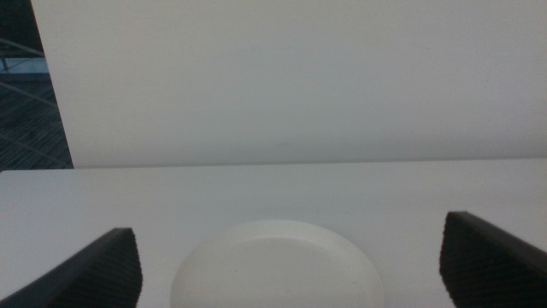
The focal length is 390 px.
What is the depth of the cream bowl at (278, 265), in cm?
39.4
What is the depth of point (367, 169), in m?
0.59
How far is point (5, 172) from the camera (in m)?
0.59
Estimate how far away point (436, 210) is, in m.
0.50
